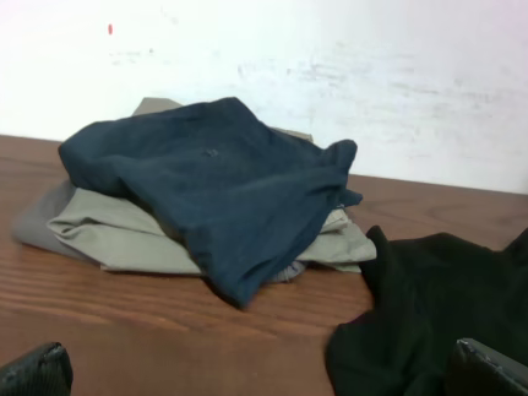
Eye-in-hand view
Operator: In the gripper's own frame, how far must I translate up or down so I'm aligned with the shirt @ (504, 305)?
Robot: Down by 16.7 cm.
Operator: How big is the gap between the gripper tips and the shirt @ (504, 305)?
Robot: 37.1 cm.
